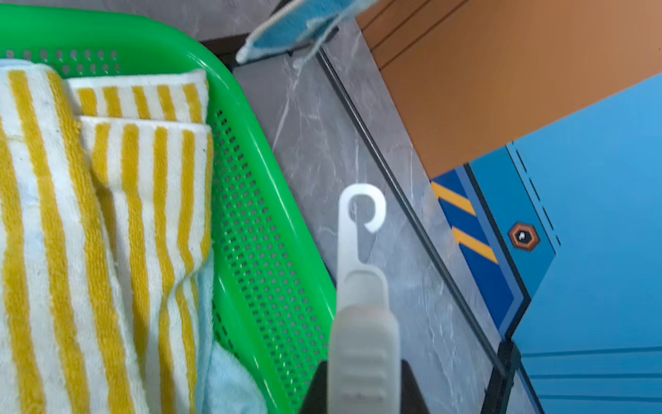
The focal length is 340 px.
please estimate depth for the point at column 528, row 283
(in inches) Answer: Around 21.2 inches.
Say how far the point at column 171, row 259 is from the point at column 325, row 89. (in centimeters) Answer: My estimate is 32.5 centimeters.
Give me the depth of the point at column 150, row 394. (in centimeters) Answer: About 22.6 centimeters.
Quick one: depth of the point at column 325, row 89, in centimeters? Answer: I'd estimate 49.0 centimeters.
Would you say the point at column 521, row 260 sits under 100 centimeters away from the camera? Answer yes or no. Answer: Yes.
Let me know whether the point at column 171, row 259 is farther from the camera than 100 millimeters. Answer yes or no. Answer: Yes.
